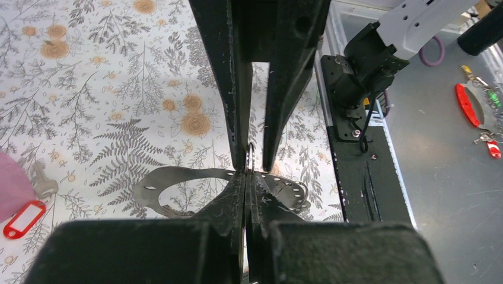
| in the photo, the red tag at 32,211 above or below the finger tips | below |
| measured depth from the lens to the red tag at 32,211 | 31 cm |
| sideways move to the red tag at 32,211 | 27 cm left |
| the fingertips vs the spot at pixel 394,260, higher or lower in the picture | higher |
